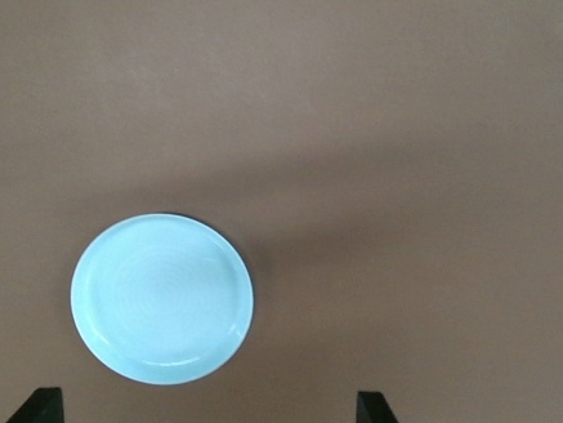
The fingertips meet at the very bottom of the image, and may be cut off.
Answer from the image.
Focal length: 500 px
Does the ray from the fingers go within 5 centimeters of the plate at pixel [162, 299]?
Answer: nope
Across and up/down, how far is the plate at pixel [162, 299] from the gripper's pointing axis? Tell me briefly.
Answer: Move 3.0 inches to the left and 2.5 inches down.
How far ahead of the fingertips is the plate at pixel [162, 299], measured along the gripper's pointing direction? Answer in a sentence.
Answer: In the gripper's forward direction, the gap from the tips to the plate at pixel [162, 299] measures 14.1 inches.
